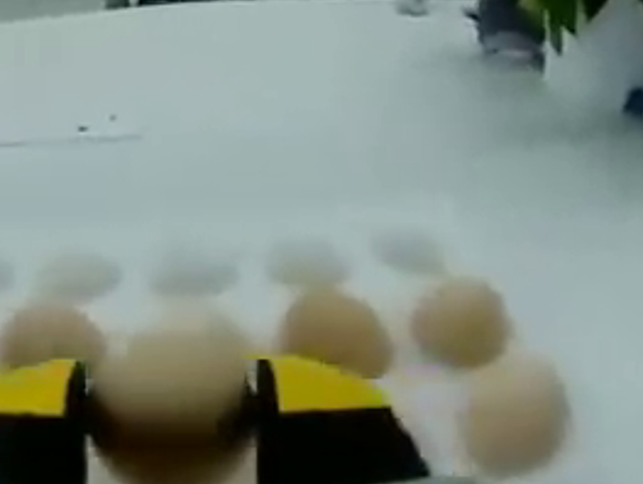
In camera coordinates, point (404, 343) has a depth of 19.5 cm.
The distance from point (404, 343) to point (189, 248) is 11.3 cm.
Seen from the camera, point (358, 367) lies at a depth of 18.3 cm.
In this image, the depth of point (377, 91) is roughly 51.4 cm.
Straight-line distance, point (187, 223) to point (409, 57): 42.2 cm.
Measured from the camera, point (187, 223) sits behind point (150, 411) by 21.4 cm.
